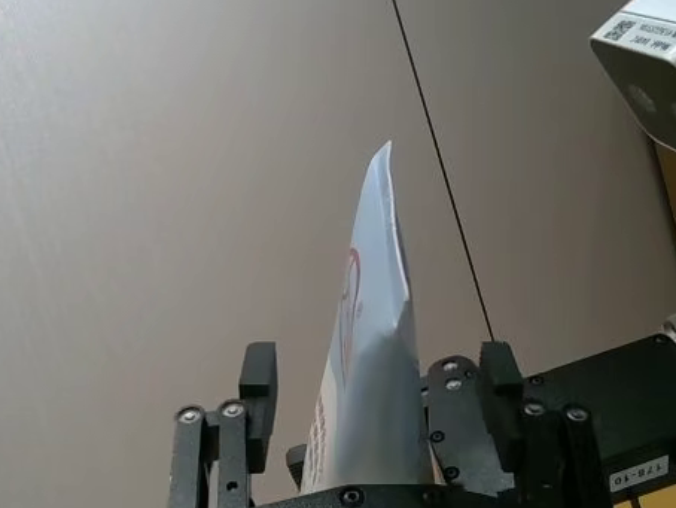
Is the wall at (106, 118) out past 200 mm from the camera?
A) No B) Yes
B
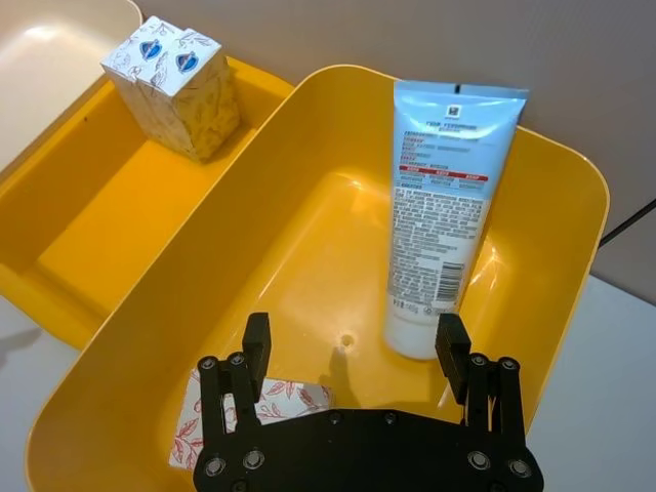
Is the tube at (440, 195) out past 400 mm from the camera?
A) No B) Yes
A
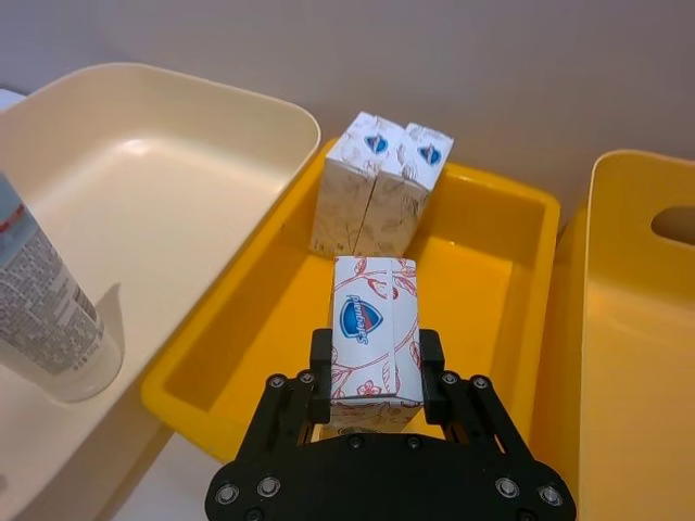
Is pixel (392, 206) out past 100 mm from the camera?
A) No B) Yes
B
